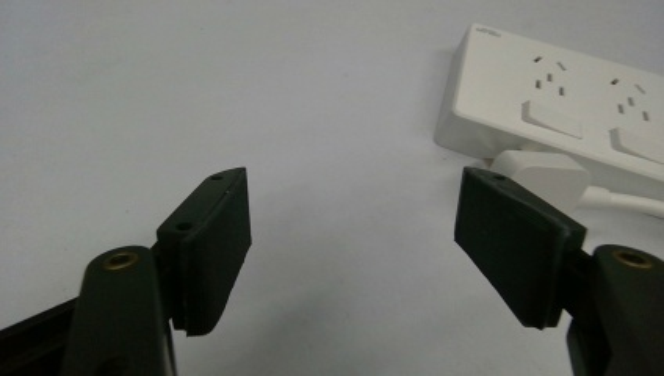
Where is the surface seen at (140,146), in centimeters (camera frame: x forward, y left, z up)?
(16.8, 9.5, 2.1)

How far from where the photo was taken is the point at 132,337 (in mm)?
51

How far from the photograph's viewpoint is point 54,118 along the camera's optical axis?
0.171 metres

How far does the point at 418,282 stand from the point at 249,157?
100 millimetres

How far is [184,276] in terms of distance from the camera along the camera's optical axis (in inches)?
2.74

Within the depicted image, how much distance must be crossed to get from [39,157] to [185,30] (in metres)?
0.114

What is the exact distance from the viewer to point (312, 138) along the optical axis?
7.13 inches

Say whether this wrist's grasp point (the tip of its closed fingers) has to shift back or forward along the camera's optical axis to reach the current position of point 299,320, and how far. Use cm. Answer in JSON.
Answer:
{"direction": "forward", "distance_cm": 2.0}

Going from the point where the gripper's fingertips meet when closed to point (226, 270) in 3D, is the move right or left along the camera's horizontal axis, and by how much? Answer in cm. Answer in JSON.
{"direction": "left", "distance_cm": 3.5}

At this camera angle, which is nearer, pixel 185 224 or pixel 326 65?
pixel 185 224

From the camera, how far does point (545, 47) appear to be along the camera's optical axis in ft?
0.675

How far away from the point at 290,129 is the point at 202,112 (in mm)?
48

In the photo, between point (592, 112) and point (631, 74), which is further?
point (631, 74)

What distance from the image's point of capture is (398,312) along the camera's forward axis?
139mm

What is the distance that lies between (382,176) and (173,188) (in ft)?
0.332

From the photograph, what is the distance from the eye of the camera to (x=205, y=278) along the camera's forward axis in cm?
7.2

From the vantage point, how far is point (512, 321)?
141mm

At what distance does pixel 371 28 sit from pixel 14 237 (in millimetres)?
230

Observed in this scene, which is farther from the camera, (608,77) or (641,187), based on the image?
(608,77)

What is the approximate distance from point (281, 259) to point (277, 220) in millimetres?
19

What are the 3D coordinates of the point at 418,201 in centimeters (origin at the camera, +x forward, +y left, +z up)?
(16.8, -4.3, -0.6)

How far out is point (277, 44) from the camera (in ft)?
0.719

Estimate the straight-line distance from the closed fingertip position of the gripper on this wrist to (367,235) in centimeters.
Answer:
4.5

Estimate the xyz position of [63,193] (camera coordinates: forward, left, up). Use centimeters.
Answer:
(15.0, 12.0, -0.2)

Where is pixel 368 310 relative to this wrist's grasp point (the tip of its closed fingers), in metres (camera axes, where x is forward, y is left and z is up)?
(0.024, -0.005, -0.042)

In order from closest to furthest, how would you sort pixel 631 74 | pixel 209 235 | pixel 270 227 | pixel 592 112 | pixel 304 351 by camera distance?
pixel 209 235 → pixel 304 351 → pixel 270 227 → pixel 592 112 → pixel 631 74

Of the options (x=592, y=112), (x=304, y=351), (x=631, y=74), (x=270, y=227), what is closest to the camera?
(x=304, y=351)
